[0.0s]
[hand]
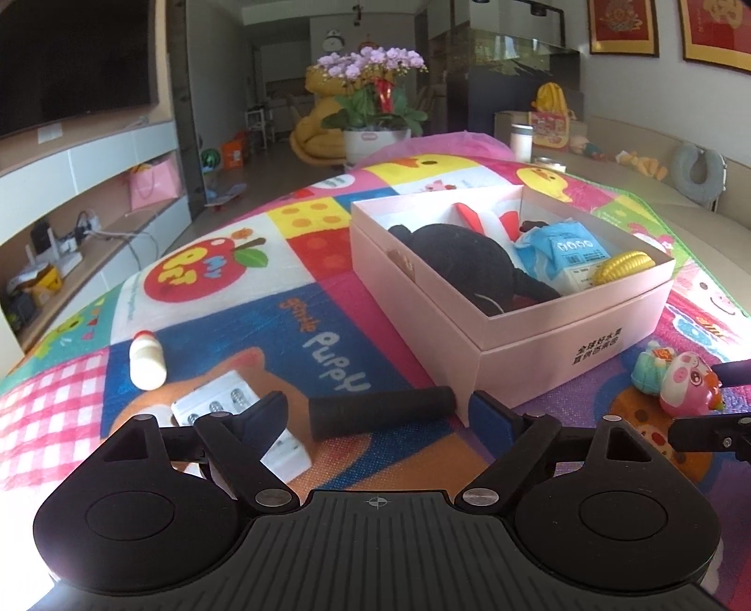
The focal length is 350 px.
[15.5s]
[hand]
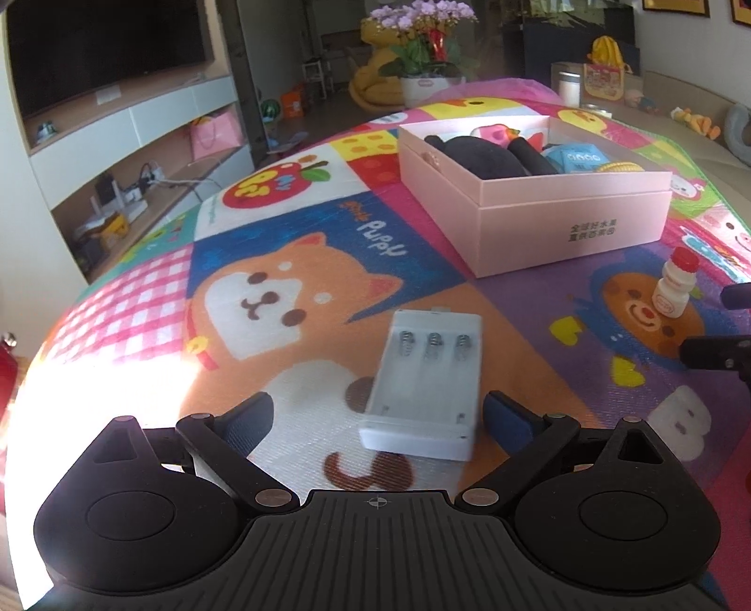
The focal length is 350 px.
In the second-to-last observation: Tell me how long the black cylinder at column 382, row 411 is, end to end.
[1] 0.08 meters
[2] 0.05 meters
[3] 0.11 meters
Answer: [1] 0.08 meters
